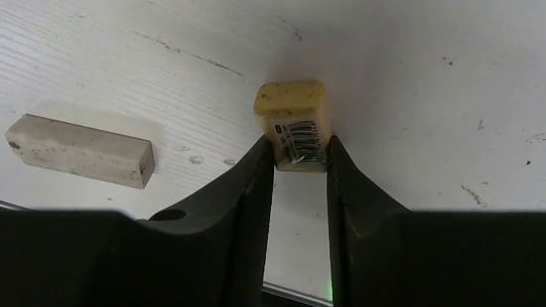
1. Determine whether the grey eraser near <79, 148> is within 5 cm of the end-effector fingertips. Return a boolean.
false
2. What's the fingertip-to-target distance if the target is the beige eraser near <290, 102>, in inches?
About 1.2 in straight-line.
